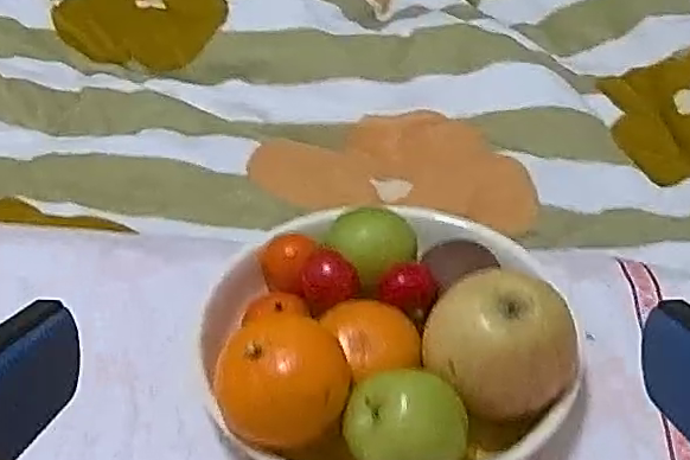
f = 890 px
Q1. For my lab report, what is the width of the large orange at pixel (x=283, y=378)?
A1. The large orange at pixel (x=283, y=378) is roughly 6.0 cm across.

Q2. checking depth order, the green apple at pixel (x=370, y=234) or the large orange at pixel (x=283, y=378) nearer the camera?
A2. The nearer to the camera, of the green apple at pixel (x=370, y=234) and the large orange at pixel (x=283, y=378), is the large orange.

